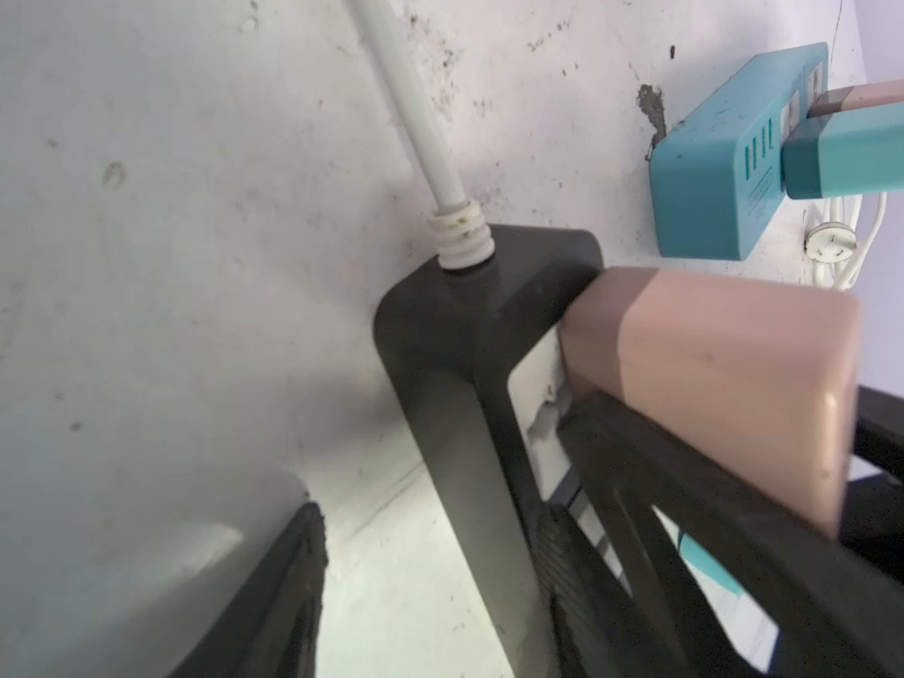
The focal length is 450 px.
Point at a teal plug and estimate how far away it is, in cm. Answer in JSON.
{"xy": [859, 152], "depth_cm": 18.3}
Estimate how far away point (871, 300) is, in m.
0.603
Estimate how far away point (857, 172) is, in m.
0.186
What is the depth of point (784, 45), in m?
0.301
